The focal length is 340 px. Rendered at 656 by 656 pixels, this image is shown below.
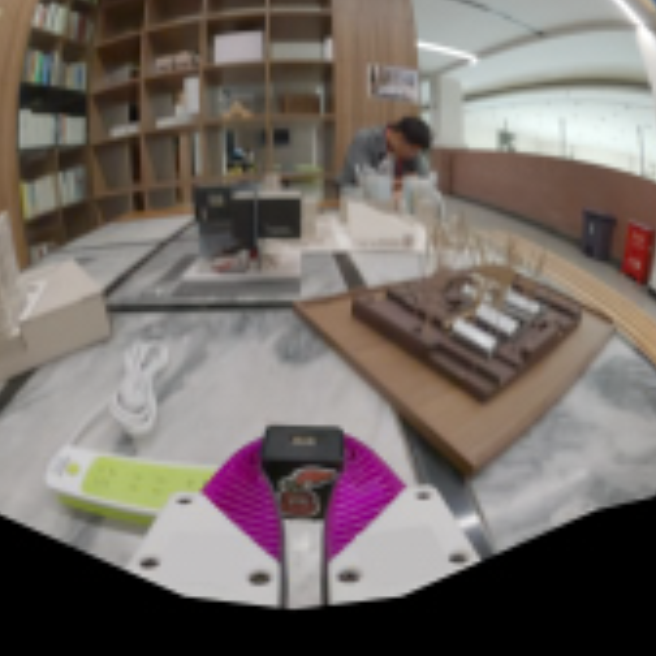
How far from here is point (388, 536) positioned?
79 millimetres

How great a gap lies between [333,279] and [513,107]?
7.03 m

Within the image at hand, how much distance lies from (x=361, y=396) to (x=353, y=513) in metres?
0.34

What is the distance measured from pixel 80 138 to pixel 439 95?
6719 millimetres

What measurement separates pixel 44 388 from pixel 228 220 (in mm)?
610

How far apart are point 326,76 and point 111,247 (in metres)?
2.62

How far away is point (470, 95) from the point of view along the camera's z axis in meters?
5.86

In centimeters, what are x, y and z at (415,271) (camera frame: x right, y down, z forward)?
(22.5, -14.0, 84.0)

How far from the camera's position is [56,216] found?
199.1 cm

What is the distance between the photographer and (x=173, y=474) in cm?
26.4

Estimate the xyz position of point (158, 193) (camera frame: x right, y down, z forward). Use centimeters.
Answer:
(-163.7, -129.9, 284.2)

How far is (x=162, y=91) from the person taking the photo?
7.601ft

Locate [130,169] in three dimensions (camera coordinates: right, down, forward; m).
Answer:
(-1.969, -1.580, 2.756)

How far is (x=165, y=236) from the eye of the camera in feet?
3.82

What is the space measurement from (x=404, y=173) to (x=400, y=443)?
1.95m

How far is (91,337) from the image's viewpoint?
48.4 centimetres

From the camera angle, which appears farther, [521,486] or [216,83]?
[216,83]

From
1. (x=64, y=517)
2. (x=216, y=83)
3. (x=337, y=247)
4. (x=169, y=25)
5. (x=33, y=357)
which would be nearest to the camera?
(x=64, y=517)

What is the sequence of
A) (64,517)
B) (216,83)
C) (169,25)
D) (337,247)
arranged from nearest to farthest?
(64,517)
(337,247)
(169,25)
(216,83)

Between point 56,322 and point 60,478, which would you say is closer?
point 60,478

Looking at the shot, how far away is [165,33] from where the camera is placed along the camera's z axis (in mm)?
1797

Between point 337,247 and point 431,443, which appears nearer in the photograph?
point 431,443

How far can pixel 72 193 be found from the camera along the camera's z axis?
197.1 centimetres
